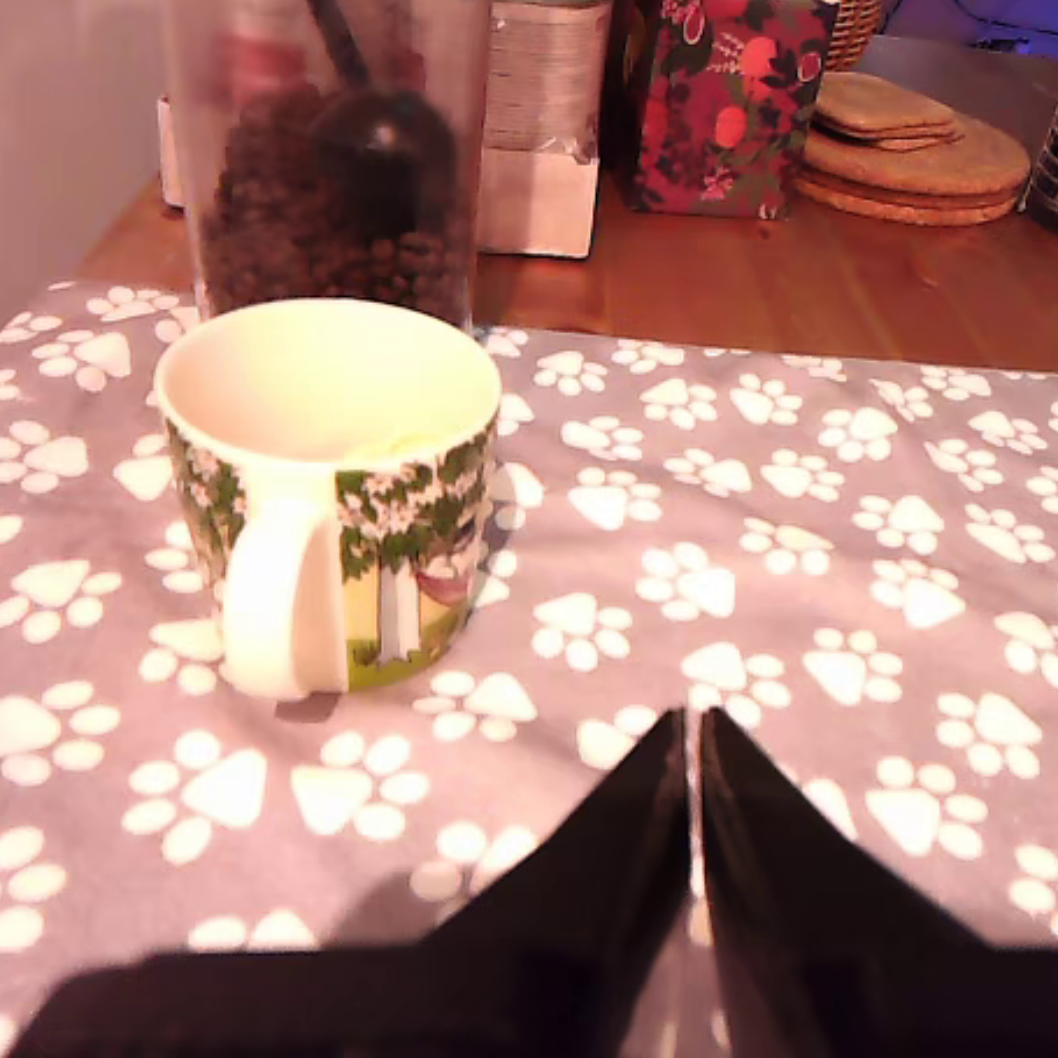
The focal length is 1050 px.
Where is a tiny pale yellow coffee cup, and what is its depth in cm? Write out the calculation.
Pixel: (329, 419)
Opposite edges: (310, 301), (386, 682)
Size in the image = √((386 − 310)² + (682 − 301)²) = 389 px
Actual size ≈ 10.7 cm
Distance = focal length × actual size ÷ size in the image = 1050 × 10.7 ÷ 389 = 28.9 cm
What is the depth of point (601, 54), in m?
0.502
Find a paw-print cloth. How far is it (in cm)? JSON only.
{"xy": [1047, 626], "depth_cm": 34.3}
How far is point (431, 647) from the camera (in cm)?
28.9
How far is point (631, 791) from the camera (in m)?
0.104
